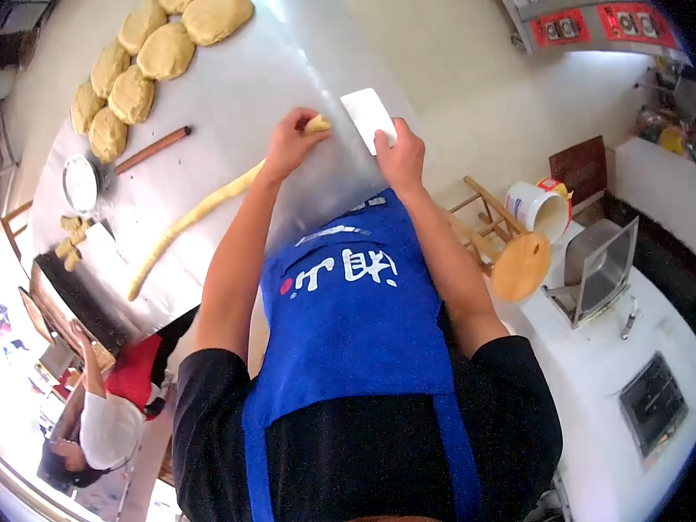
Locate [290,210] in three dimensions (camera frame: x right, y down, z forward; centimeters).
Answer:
(-14.1, -12.6, 64.5)

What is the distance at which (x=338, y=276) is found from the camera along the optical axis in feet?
1.303

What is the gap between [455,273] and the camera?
1.314ft

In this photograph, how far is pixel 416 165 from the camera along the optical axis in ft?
1.388

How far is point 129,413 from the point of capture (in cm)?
69.8

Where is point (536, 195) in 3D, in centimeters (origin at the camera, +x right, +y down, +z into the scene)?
(99.3, -32.9, 111.9)

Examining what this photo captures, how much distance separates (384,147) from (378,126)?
49 mm

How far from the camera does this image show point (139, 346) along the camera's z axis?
80.7 centimetres

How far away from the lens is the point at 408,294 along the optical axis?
0.368m

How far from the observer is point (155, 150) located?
1.623 feet

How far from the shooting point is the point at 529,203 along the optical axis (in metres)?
1.149

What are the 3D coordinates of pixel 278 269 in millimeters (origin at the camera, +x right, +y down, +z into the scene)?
(-139, 17, 526)

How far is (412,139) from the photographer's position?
40.4cm
